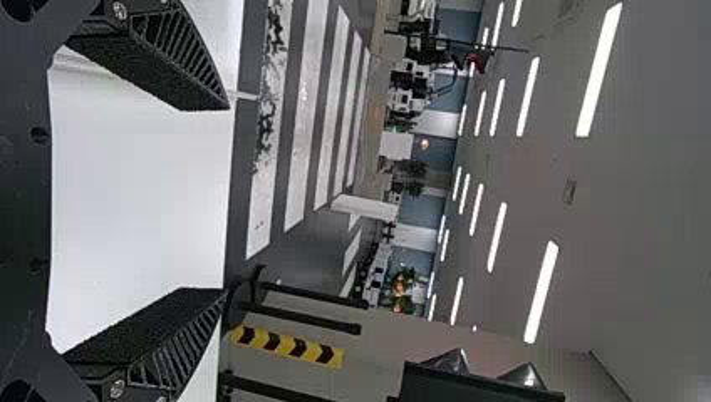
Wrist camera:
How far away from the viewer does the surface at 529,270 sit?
452.8 centimeters.
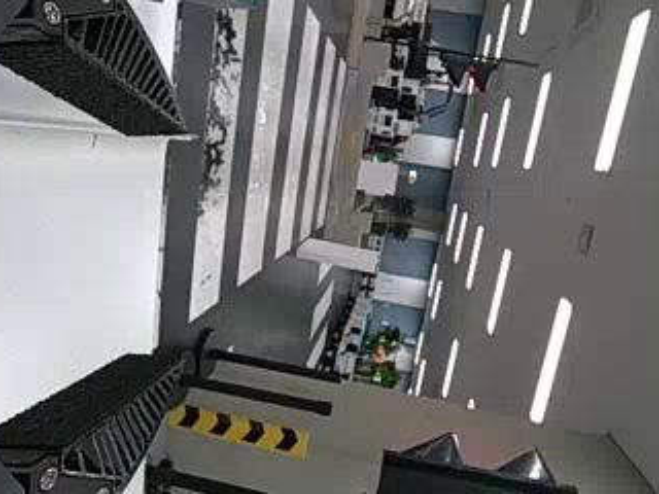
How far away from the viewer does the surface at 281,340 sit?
513.8 centimeters.
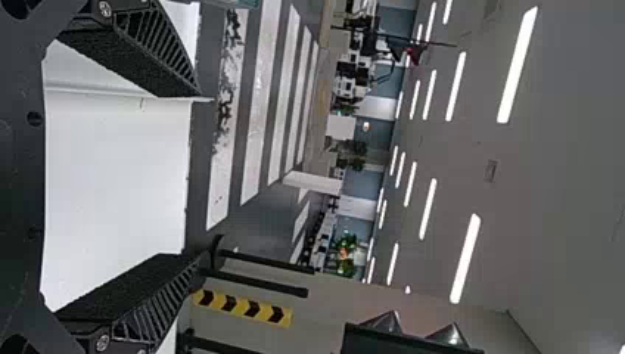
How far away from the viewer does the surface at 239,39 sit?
251.0 centimeters.
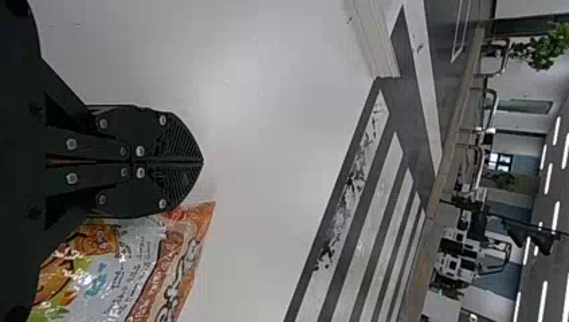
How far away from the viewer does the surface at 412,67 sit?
325.4 centimeters.
